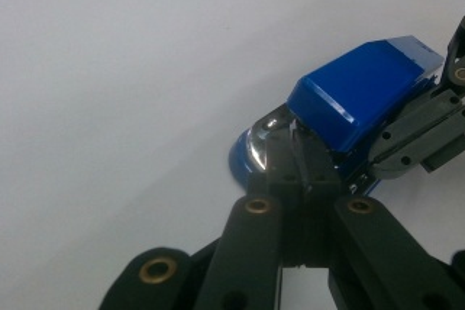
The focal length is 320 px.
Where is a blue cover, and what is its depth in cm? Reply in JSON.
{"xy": [342, 100], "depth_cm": 8.6}
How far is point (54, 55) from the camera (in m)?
0.160
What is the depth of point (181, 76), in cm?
17.0
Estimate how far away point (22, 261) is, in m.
0.106
